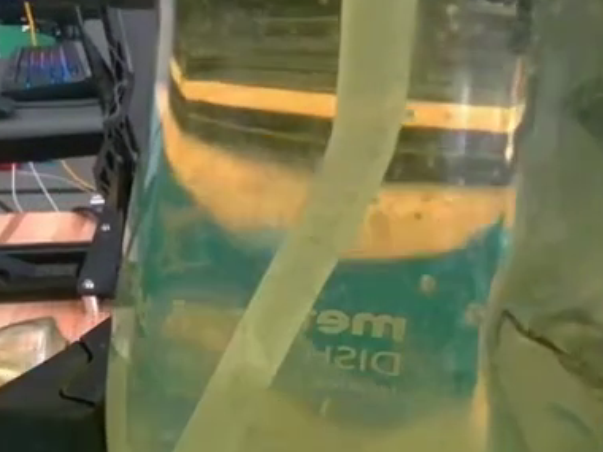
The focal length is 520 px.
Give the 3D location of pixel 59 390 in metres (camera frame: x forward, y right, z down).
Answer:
(0.059, -0.028, 0.019)

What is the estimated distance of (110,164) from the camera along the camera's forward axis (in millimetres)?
420

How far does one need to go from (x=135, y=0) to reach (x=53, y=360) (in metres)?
0.098

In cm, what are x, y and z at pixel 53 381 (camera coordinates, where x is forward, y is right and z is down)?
(6.1, -3.0, 1.9)

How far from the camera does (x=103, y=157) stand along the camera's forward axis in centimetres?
42.7

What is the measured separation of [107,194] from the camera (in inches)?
17.41

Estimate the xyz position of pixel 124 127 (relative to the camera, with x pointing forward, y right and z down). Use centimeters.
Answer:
(40.3, -14.3, -8.0)

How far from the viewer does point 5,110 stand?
0.685m

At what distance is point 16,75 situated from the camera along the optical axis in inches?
31.77

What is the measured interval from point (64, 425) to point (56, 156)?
731mm

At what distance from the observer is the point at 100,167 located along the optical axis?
1.435 feet

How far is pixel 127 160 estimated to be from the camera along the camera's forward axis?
410mm

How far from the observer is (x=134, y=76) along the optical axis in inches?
15.61

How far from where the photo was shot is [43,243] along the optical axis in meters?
0.497
